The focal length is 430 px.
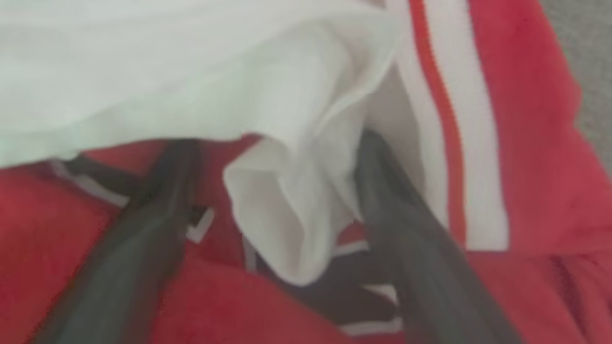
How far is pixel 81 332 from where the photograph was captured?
0.063 metres

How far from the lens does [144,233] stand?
3.05 inches

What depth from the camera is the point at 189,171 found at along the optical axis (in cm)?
9.1

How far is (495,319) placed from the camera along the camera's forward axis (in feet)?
0.218

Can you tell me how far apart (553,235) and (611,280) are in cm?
1.7

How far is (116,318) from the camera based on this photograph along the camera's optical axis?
0.067 m

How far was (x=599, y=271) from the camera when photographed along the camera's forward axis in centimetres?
9.5

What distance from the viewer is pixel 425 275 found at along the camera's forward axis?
0.074 meters

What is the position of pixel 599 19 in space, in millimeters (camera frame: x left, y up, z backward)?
(-66, 34, -94)

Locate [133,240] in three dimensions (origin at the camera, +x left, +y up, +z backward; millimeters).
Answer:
(30, -12, -75)

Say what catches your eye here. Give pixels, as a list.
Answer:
- white sleeve (298, 199)

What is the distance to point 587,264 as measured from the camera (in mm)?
95
